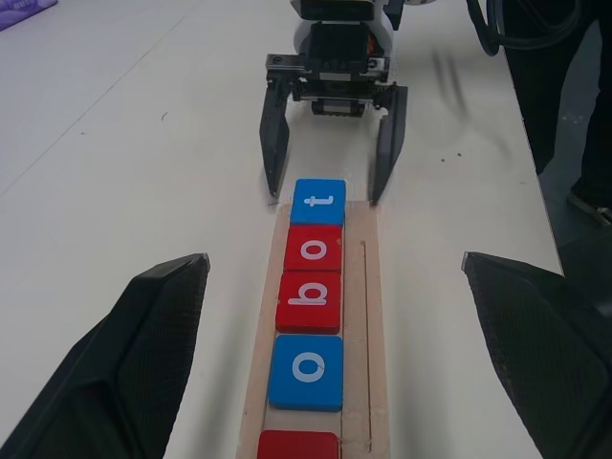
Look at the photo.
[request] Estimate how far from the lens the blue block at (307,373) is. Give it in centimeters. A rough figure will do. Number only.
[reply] 14
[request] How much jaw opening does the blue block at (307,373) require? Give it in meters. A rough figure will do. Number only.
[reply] 0.03
